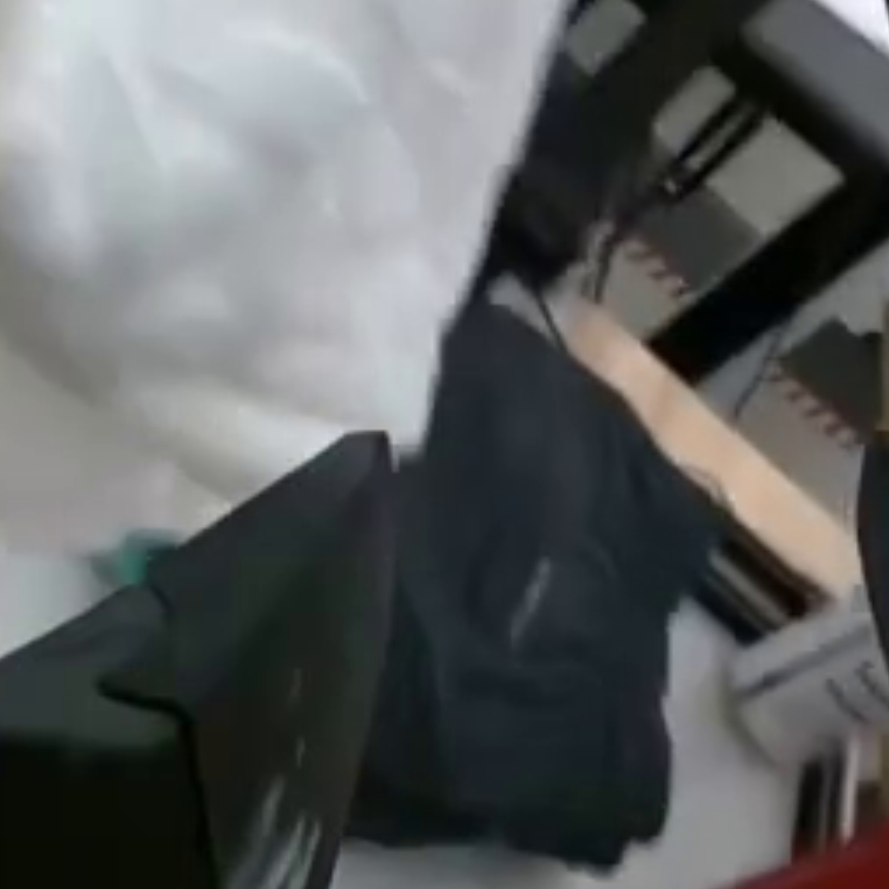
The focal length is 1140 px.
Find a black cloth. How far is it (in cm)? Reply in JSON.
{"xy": [554, 523], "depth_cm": 52.4}
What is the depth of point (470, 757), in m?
0.449
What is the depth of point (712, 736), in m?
0.658
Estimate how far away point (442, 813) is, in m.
0.451
